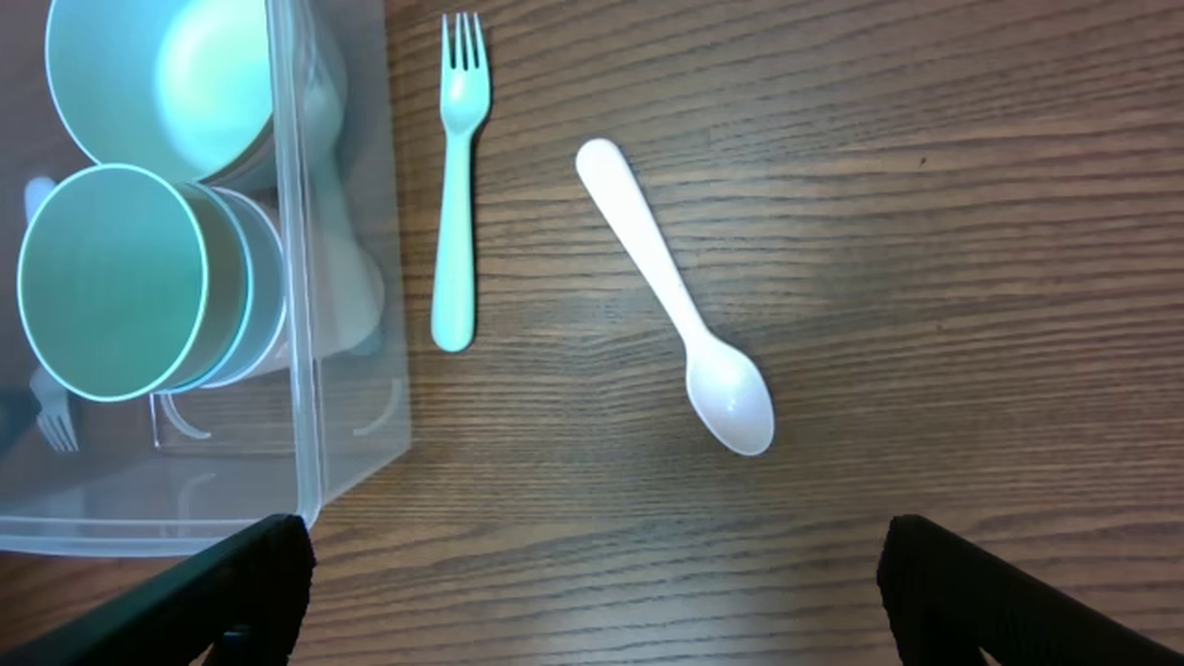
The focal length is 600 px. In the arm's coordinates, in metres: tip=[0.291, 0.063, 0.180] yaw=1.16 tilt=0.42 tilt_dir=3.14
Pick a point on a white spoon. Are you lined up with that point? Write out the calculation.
White spoon: pixel (726, 385)
Going straight down, the gripper lands at: (658, 387)
Error right in the picture: about 0.031 m
Error up in the picture: about 0.002 m
Picture right, in the arm's axes = (cos(yaw), sin(yaw)) = (cos(1.16), sin(1.16)) = (0.399, 0.917)
Picture up, in the arm's axes = (-sin(yaw), cos(yaw)) = (-0.917, 0.399)
Move = error right * picture right + error up * picture up = 0.031 * (0.399, 0.917) + 0.002 * (-0.917, 0.399) = (0.011, 0.029) m
Goal = tip + move = (0.291, 0.063) + (0.011, 0.029) = (0.302, 0.092) m
Distance to move = sqrt(0.011^2 + 0.029^2) = 0.031 m
Lined up (within 0.02 m)? 0.031 >= 0.02, so no
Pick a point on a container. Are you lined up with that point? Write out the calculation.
Container: pixel (208, 459)
Going straight down, the gripper lands at: (658, 387)
Error right in the picture: about -0.247 m
Error up in the picture: about -0.050 m
Picture right, in the arm's axes = (cos(yaw), sin(yaw)) = (cos(1.16), sin(1.16)) = (0.399, 0.917)
Picture up, in the arm's axes = (-sin(yaw), cos(yaw)) = (-0.917, 0.399)
Move = error right * picture right + error up * picture up = -0.247 * (0.399, 0.917) + (-0.050) * (-0.917, 0.399) = (-0.053, -0.246) m
Goal = tip + move = (0.291, 0.063) + (-0.053, -0.246) = (0.238, -0.183) m
Distance to move = sqrt((-0.053)^2 + (-0.246)^2) = 0.252 m
Lined up (within 0.02 m)? 0.252 >= 0.02, so no
